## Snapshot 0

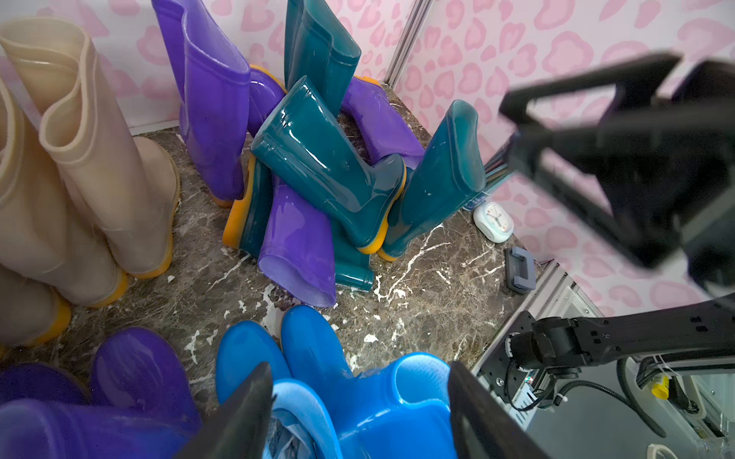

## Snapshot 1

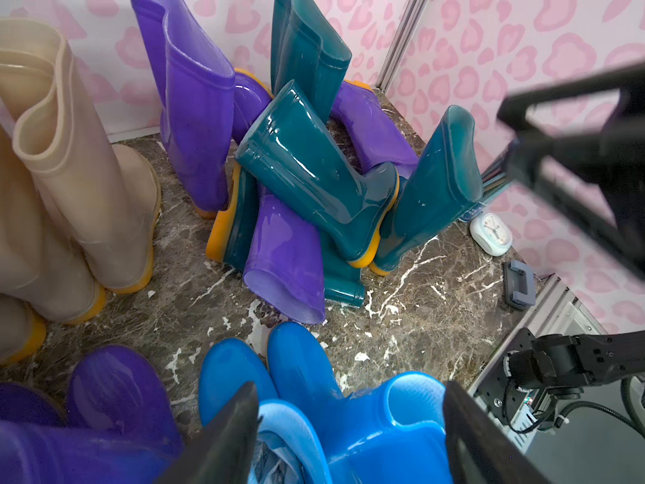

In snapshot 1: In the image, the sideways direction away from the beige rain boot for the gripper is right.
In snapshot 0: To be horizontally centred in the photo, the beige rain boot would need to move right.
